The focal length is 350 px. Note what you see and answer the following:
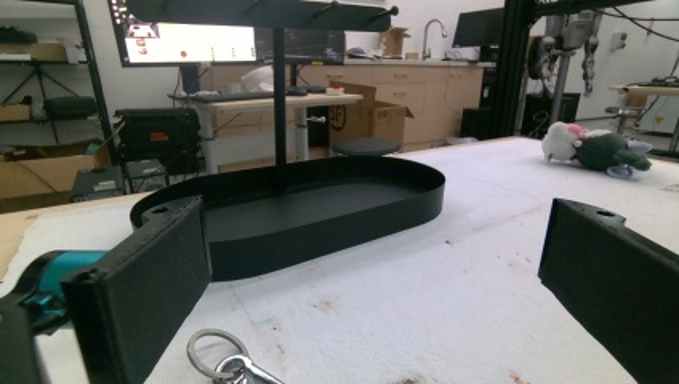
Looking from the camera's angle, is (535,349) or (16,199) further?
(16,199)

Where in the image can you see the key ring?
(223,362)

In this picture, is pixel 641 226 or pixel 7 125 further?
pixel 7 125

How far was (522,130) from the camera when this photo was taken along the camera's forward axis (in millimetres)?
3633

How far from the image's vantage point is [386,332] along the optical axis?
0.190 metres

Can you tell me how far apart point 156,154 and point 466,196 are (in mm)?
2641

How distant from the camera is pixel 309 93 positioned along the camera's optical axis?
1.865 meters

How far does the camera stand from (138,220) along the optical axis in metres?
0.273

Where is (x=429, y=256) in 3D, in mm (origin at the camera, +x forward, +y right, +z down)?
(266, 69, 50)

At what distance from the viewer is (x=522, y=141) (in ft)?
2.234

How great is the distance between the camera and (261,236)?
0.231m

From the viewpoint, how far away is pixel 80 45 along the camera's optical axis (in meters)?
2.324

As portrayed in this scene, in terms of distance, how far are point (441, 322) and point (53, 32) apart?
307.4 centimetres

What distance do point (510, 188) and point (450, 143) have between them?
87.32 inches

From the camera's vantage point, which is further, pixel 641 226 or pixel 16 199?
pixel 16 199

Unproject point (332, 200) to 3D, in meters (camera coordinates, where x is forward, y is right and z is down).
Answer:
(0.377, -0.008, 0.010)

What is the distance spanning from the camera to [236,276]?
9.25 inches

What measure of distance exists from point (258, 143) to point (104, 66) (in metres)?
1.455
